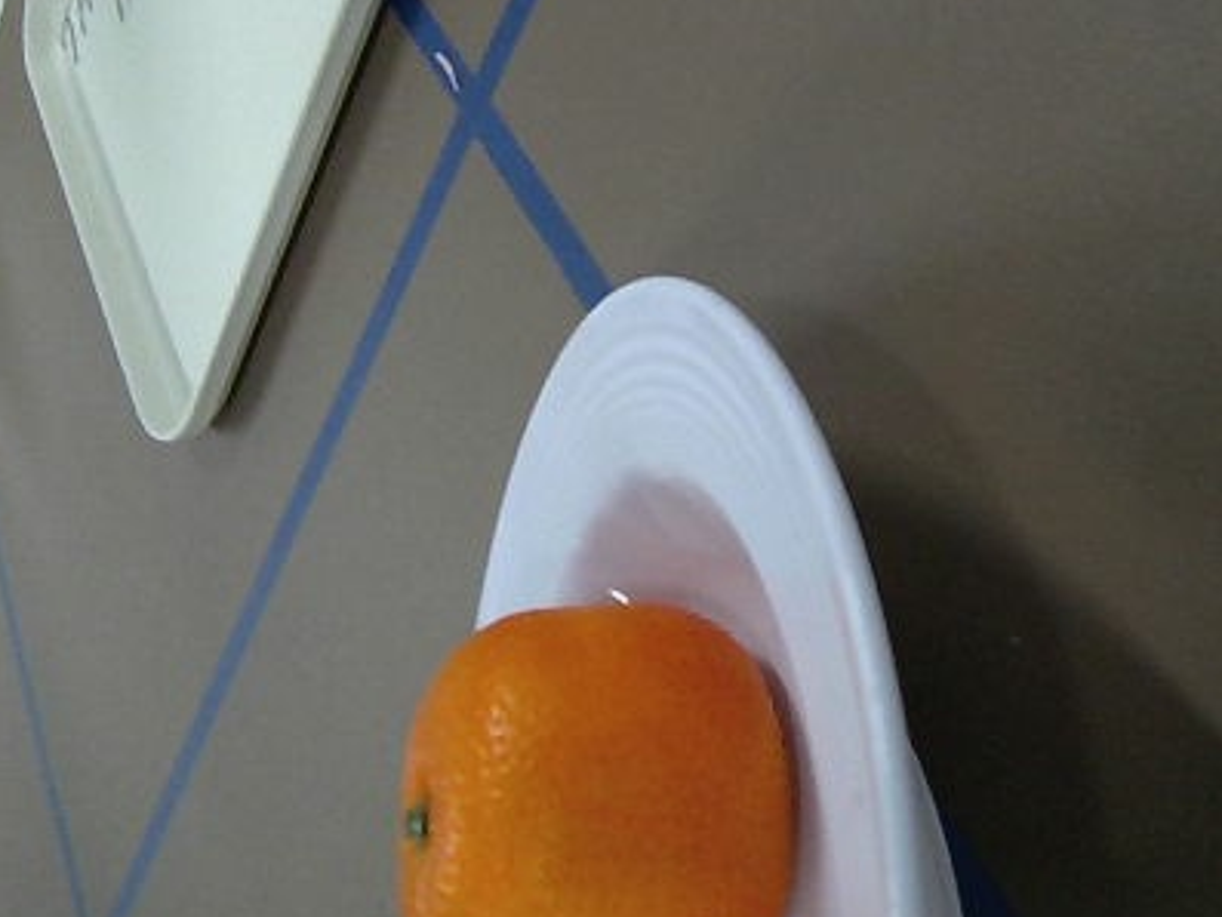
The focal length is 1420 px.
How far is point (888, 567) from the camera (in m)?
0.244
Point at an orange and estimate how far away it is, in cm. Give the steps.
Location: (598, 780)
Endpoints: (401, 829), (792, 829)
Span in the image = 792 - 401 = 391 px
Real span: about 5.3 cm
Depth = focal length * real span / span in the image = 1420 * 5.3 / 391 = 19.2 cm
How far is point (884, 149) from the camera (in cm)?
24.9
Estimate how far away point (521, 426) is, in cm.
33.3
